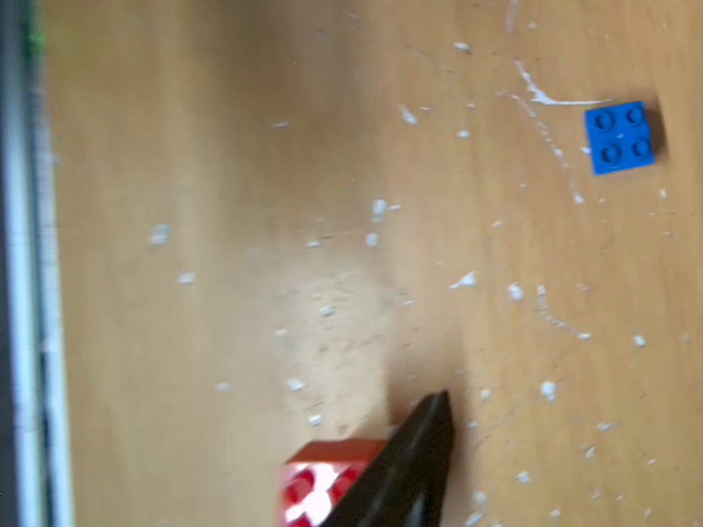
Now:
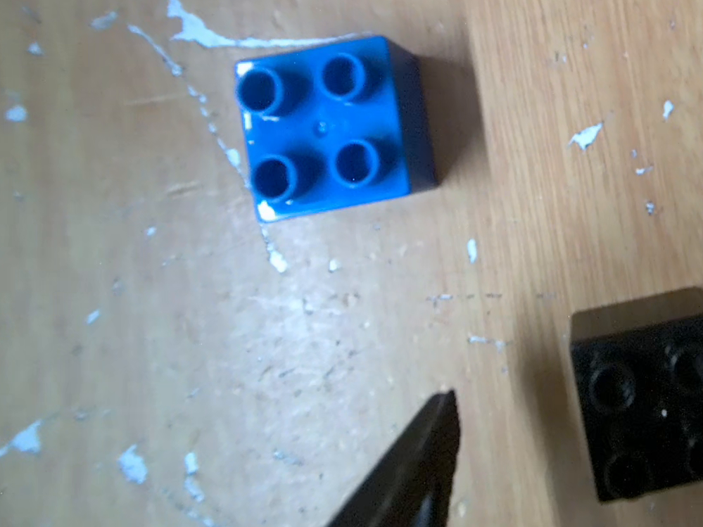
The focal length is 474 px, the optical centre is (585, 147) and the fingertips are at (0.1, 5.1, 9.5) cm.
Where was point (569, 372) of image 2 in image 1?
out of view
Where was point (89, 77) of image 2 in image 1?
[494, 117]
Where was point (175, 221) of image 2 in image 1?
[532, 181]
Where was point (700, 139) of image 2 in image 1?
out of view
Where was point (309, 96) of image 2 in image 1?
[614, 123]
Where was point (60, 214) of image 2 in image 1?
[483, 178]
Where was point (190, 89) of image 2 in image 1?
[538, 122]
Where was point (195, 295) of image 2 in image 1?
[542, 213]
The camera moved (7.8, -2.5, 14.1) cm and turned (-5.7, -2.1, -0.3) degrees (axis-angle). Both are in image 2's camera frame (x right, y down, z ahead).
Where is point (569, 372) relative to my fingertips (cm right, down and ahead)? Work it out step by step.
Match in image 1: out of view, so can't triangulate
Estimated depth ~ 11.4 cm
Right of the camera ~ -0.4 cm
Down from the camera ~ 5.1 cm
From the fingertips = (right, down, depth) - fingertips = (-0.4, 5.1, 11.4) - (0.1, 5.1, 9.5) = (-0.5, 0.0, 1.9) cm
Between the fingers? no
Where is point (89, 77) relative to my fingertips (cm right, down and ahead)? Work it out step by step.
Match in image 1: (494, 117)
Lens distortion: small
Corrected for the turn = (494, 117) rotated by (5.7, 2.1, 0.3) degrees = (511, 69)
Disparity in x = 511 - 89 = 422 px
Pixels from centre = 511 - 585 = -74 px
Depth = (focal length * move right - pixels from centre * move ahead) / disparity = (474 * 7.8 - (-74) * 14.1) / 422 = (3697.2 - (-1043.4)) / 422 = 4740.6 / 422 = 11.2 cm
Right of the camera ~ -11.8 cm
Down from the camera ~ -1.5 cm
From the fingertips = (right, down, depth) - fingertips = (-11.8, -1.5, 11.2) - (0.1, 5.1, 9.5) = (-11.9, -6.6, 1.7) cm
Between the fingers? no
